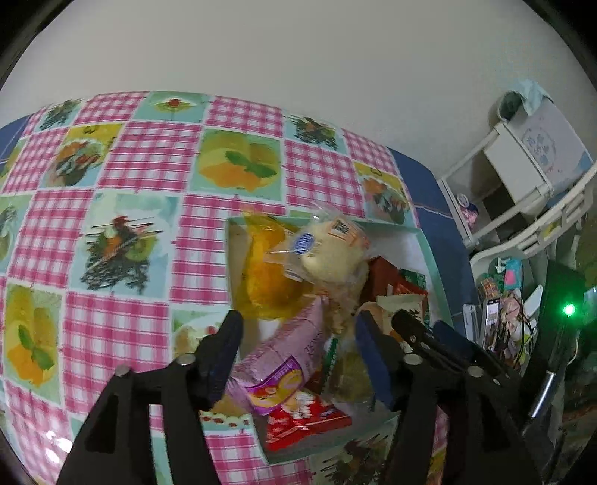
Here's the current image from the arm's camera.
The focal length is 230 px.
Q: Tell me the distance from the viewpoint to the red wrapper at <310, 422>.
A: The depth is 15.4 cm.
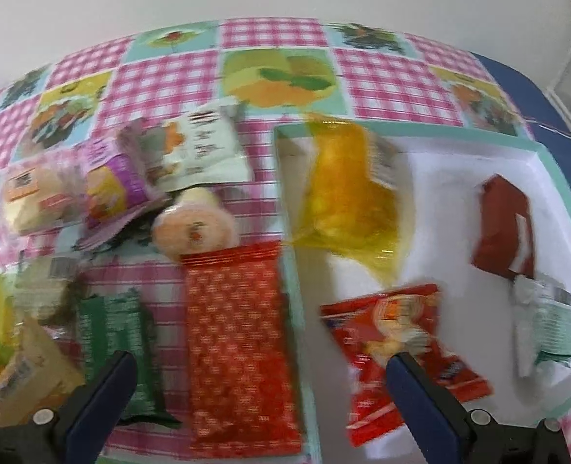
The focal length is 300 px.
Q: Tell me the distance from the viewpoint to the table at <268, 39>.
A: The depth is 30.3 cm.
